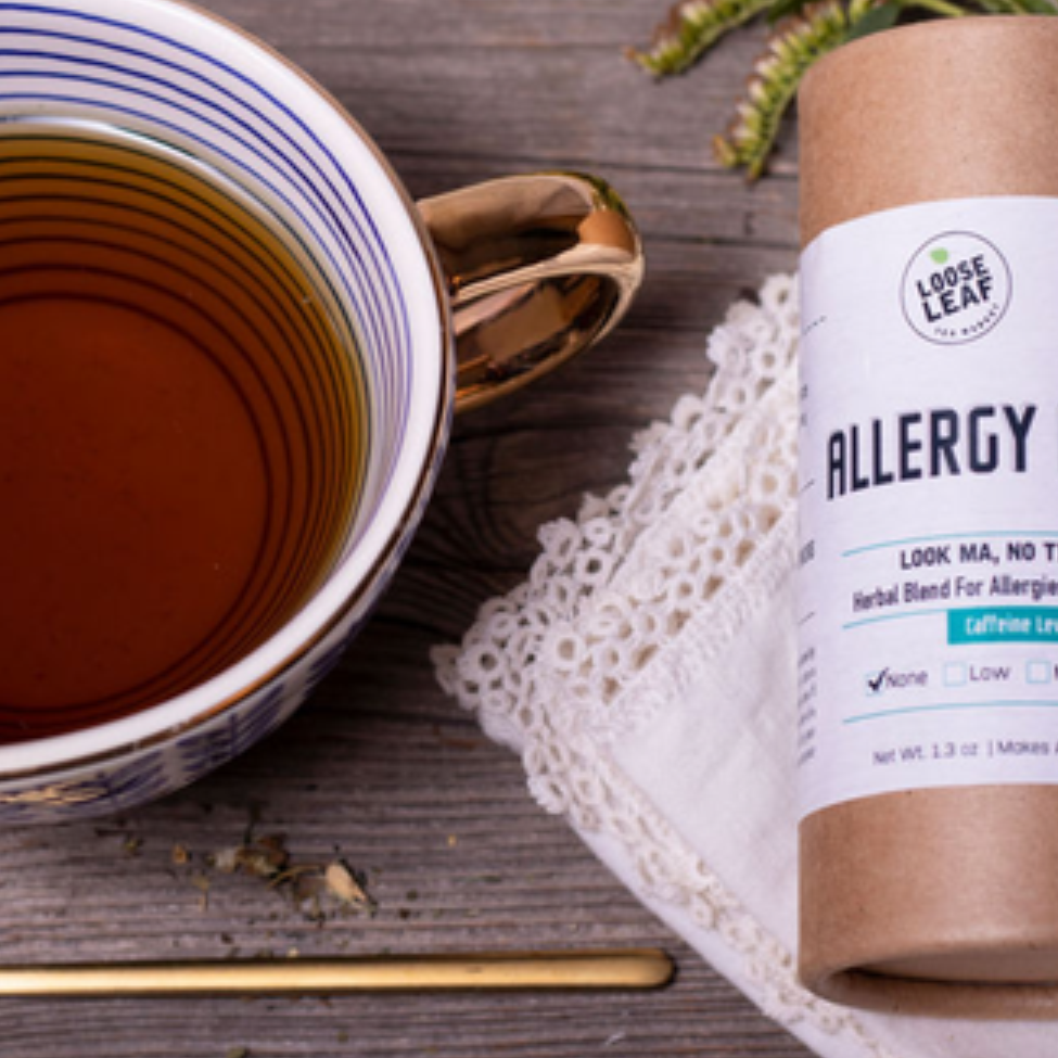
Query: distance camera the ceramic mug located at (73, 69)
Report lengths in cm.
Result: ~34.7 centimeters
